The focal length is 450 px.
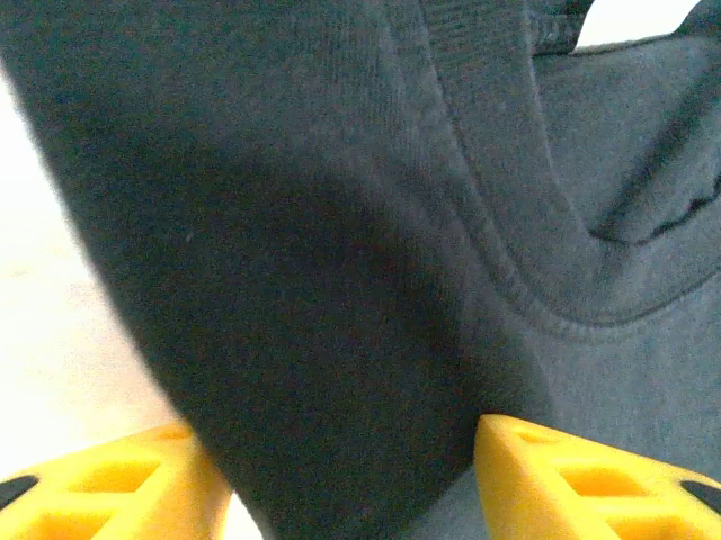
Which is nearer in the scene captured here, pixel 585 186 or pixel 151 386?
pixel 151 386

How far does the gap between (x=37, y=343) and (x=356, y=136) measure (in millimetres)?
76

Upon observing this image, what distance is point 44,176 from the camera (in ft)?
0.285

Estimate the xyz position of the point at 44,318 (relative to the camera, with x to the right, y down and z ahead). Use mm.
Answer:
(-62, 9, 89)

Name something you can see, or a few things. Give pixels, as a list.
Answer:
- black fabric [338,281]
- white tag [631,23]

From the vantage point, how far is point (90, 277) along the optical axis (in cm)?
9.1

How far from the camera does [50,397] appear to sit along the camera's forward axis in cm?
9.0

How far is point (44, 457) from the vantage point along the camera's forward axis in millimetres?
91

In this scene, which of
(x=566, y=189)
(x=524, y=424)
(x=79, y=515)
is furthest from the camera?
(x=566, y=189)

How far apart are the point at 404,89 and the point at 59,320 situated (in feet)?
0.280

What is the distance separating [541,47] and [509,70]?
1.4 centimetres

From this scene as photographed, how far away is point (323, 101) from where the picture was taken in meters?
0.084

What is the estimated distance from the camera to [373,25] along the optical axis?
0.284ft

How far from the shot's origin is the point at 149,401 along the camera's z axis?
0.098 metres

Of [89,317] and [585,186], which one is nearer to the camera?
[89,317]

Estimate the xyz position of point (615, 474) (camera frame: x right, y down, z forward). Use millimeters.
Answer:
(42, 32, 69)

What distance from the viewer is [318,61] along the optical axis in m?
0.083
